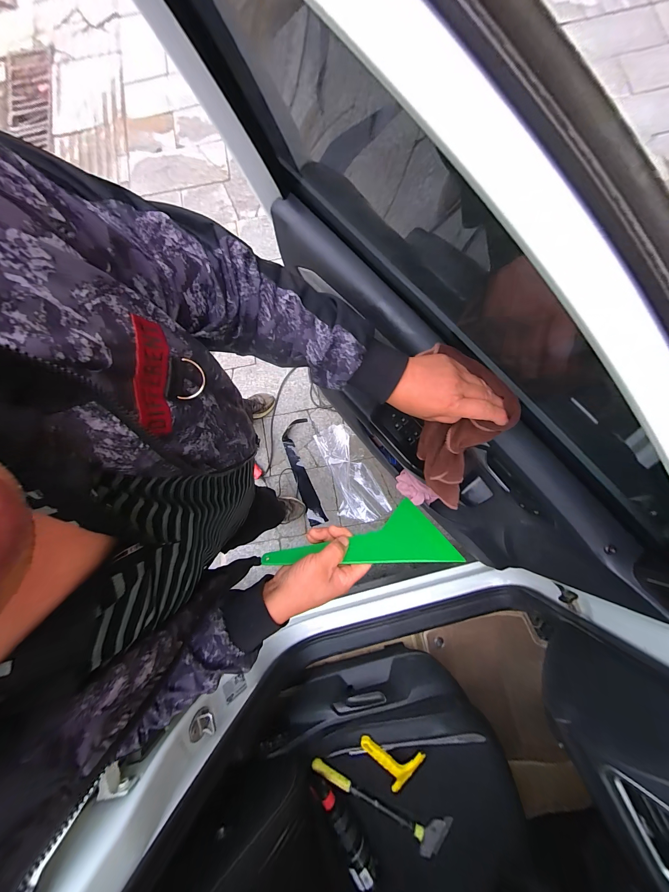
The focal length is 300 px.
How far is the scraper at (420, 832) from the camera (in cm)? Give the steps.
Edges: (312, 771), (449, 833)
Physical span ≈ 38.8 cm
Span in pixels = √((449 - 312)² + (833 - 771)²) = 150 px
Distance from the camera = focal length · physical span / span in pixels = 300 · 38.8 / 150 = 77.6 cm
